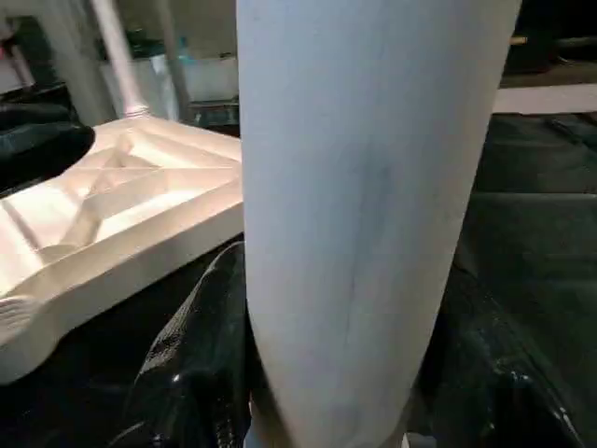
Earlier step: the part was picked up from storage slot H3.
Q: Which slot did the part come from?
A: Slot H3
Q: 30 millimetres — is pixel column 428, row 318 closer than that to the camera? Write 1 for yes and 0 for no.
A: 0
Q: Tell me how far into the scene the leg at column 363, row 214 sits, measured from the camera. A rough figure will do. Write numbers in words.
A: Fifty-two millimetres.
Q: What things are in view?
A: Pale tube, white ribbed panel, black gripper fingers, dark surface
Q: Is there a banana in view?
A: No, there is no banana in view.
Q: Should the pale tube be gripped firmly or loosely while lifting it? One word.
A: Firmly
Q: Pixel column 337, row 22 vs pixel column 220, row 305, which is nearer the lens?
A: Pixel column 337, row 22.
